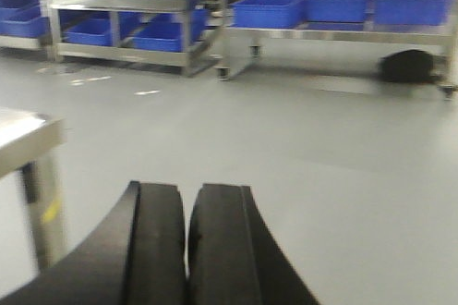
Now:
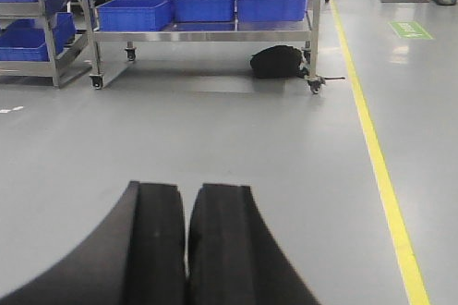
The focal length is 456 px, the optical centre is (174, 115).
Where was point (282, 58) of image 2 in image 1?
[414, 63]
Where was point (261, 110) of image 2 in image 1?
[387, 114]
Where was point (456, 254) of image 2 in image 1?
out of view
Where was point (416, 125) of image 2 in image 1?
out of view
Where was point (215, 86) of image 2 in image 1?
[340, 87]
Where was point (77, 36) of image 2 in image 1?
[208, 31]
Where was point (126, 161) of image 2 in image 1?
[244, 146]
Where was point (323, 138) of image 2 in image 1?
[453, 147]
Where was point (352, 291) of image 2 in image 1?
[456, 291]
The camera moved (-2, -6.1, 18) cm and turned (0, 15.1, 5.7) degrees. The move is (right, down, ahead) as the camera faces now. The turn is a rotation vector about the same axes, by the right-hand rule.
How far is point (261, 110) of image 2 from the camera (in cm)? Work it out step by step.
Match in image 1: (387, 114)
Lens distortion: small
Without the rotation = (387, 114) rotated by (0, -15.1, -5.7) degrees = (253, 100)
Disparity in y = 100 − 110 = -10 px
Pixels from centre = 100 − 115 = -15 px
Depth = (focal length × move down − pixels from centre × move ahead) / disparity = (456 × (-6.1) − (-15) × 18) / (-10) = (-2781.6 − (-270)) / (-10) = -2511.6 / (-10) = 251.2 cm
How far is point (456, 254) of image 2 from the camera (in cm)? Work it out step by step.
Match in image 1: out of view, so can't triangulate
Estimated depth ≈ 143.0 cm
